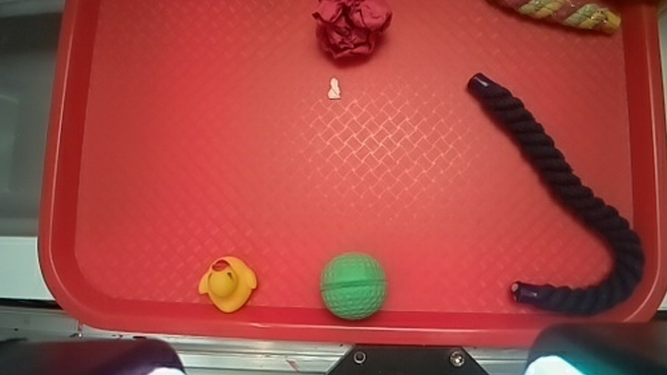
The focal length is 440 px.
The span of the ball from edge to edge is 1.6 in.
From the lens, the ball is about 10.3 in away.
